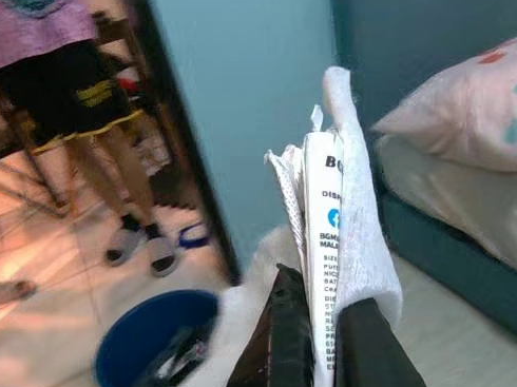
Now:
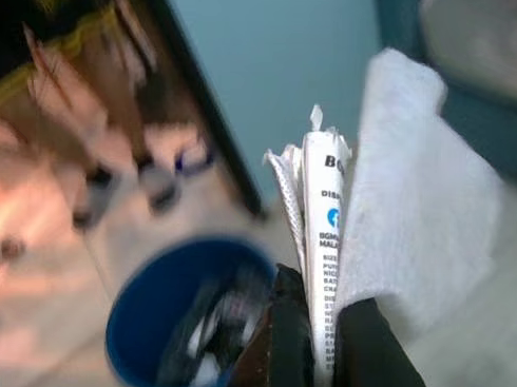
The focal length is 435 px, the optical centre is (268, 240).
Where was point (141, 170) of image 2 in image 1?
[148, 239]
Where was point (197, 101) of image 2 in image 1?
[200, 190]
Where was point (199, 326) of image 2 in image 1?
[170, 360]
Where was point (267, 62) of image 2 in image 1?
[258, 169]
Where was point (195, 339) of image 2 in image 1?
[164, 369]
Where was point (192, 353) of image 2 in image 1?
[160, 380]
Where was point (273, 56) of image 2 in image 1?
[263, 165]
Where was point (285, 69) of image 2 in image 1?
[271, 175]
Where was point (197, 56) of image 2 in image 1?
[205, 158]
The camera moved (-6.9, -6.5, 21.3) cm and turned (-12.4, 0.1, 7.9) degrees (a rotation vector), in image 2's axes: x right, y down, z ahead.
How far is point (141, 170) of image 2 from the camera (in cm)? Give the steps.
Match in image 1: (148, 239)
Lens distortion: small
With the camera's turn undone = (148, 239) rotated by (12.4, -0.1, -7.9) degrees = (139, 161)
Parallax in y = 161 − 170 = -9 px, too small to triangulate
Depth by eye ≈ 127.4 cm
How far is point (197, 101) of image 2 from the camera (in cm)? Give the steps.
Match in image 1: (200, 190)
Lens distortion: small
With the camera's turn undone = (200, 190) rotated by (12.4, -0.1, -7.9) degrees = (183, 102)
Parallax in x = 183 − 197 = -14 px
Pixels from centre = 183 − 268 = -85 px
Depth = (focal length × move right − pixels from centre × move ahead) ÷ parallax = (435 × (-6.9) − (-85) × 21.3) ÷ (-14) = (-3001.5 − (-1810.5)) ÷ (-14) = -1191 ÷ (-14) = 85.1 cm
